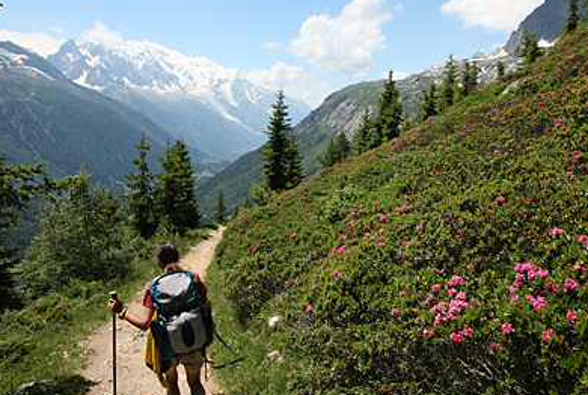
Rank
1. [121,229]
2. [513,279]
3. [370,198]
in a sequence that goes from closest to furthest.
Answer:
[513,279] → [370,198] → [121,229]

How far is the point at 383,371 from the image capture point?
14.3ft

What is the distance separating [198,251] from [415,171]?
51.4 ft

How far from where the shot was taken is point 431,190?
8058mm

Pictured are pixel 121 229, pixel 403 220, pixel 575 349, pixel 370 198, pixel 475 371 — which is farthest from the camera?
pixel 121 229

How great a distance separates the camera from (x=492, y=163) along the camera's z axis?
808 cm

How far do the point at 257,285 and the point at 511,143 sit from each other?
7.65 m

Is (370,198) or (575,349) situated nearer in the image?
(575,349)

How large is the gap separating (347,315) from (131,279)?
12160 millimetres

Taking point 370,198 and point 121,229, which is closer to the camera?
point 370,198

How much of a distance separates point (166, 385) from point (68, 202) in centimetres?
1595

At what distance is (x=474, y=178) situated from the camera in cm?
777

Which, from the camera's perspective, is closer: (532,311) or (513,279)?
(532,311)

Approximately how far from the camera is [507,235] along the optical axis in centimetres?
484

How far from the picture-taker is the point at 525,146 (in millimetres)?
8208

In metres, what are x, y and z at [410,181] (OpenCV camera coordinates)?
(3.44, -0.46, 9.73)

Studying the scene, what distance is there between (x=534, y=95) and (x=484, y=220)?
9.81 metres

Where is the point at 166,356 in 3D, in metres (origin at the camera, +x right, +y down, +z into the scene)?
(-1.46, 1.90, 4.50)

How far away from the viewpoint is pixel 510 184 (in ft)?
20.1

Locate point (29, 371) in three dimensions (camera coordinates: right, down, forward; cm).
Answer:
(-474, 319, 731)

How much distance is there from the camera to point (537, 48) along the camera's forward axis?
36.7 meters

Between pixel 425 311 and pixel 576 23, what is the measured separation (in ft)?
195

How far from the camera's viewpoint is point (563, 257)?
139 inches
